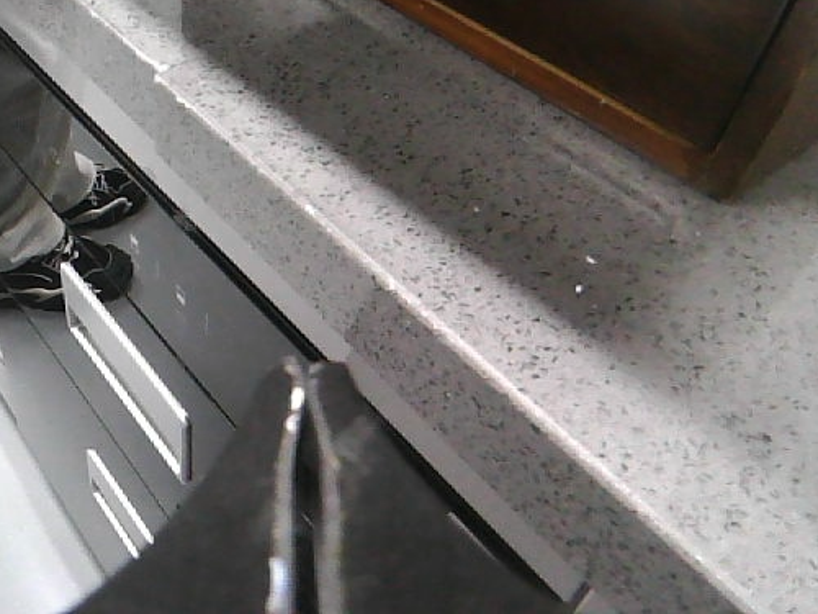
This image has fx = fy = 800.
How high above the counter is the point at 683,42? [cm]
4.7 centimetres.
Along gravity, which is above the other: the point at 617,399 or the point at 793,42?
The point at 793,42.
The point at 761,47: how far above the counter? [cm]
5.7 centimetres.
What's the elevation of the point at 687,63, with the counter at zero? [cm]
4.1 centimetres.
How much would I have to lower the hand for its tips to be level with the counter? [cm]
7.3 centimetres.
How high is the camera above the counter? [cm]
17.3 centimetres.
